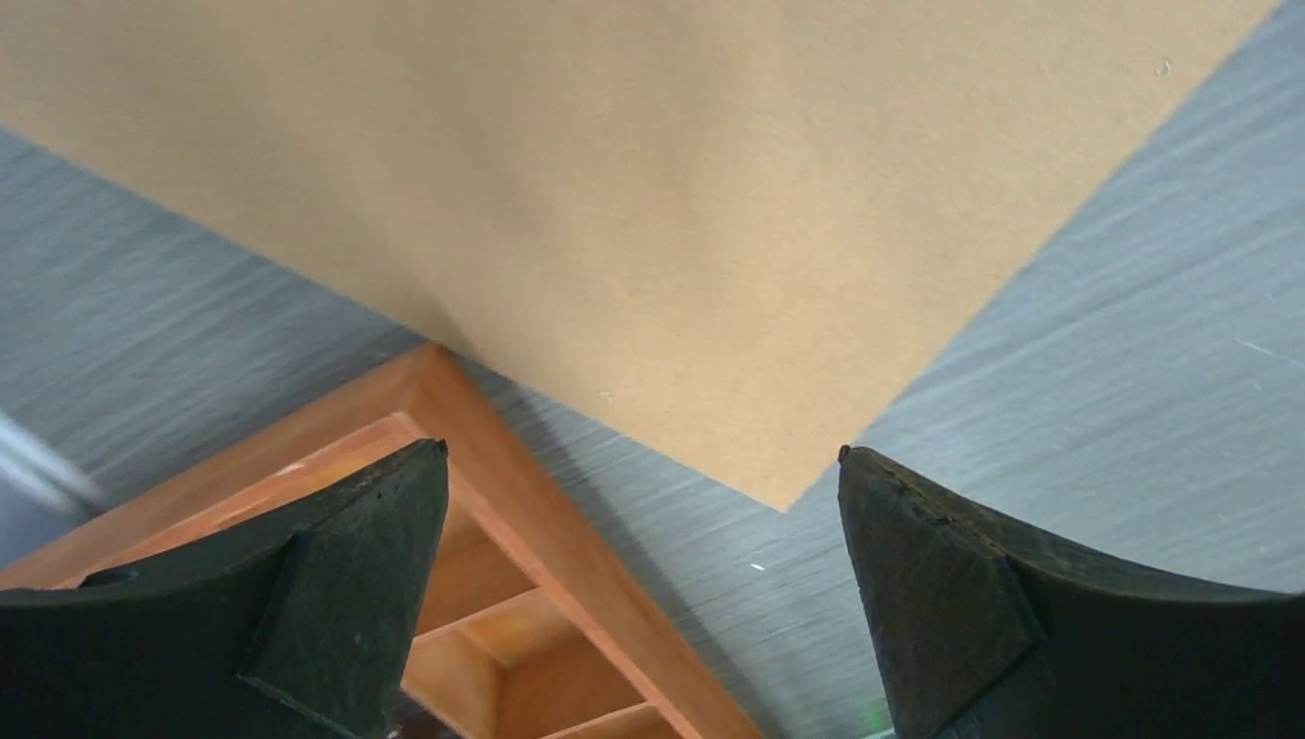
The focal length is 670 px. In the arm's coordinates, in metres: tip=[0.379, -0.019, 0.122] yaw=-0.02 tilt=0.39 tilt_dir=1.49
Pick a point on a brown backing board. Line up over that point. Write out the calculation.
Brown backing board: pixel (550, 658)
Going straight down, the gripper lands at: (637, 291)
Offset right in the picture: about -0.045 m
Offset up in the picture: about -0.194 m
Picture right, in the arm's axes = (cos(yaw), sin(yaw)) = (cos(-0.02), sin(-0.02)) = (1.000, -0.020)
Picture up, in the arm's axes = (-sin(yaw), cos(yaw)) = (0.020, 1.000)
Move = offset right * picture right + offset up * picture up = -0.045 * (1.000, -0.020) + (-0.194) * (0.020, 1.000) = (-0.049, -0.193) m
New position = tip + move = (0.379, -0.019) + (-0.049, -0.193) = (0.330, -0.212) m
Length of the move = sqrt((-0.049)^2 + (-0.193)^2) = 0.199 m
Lined up before moving (within 0.02 m)? 0.199 >= 0.02, so no
